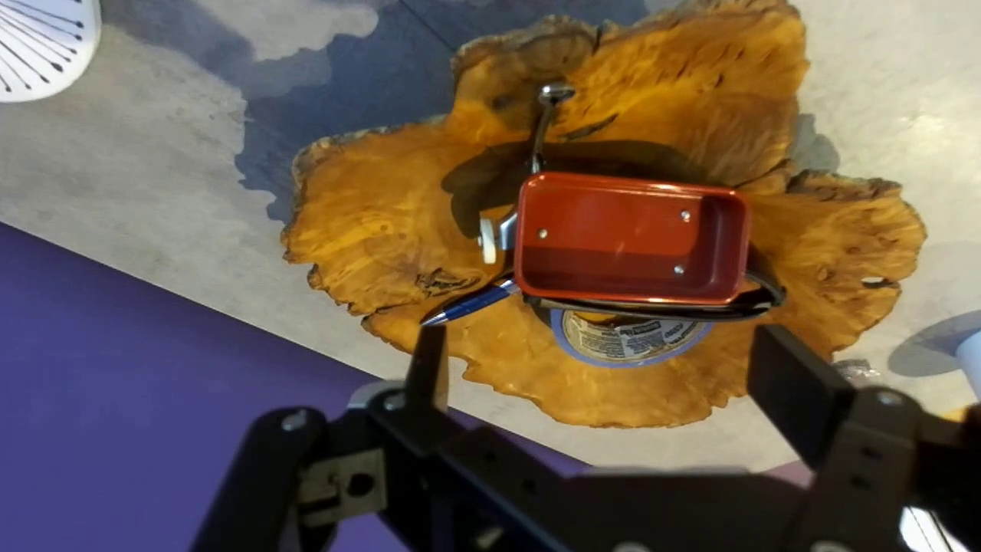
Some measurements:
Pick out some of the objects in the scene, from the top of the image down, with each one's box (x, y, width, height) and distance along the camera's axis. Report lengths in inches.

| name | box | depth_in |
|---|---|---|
| red metal tray | [514, 172, 236, 134] | 9.4 |
| blue pen | [422, 276, 98, 50] | 10.9 |
| blue tape roll | [550, 310, 162, 59] | 13.3 |

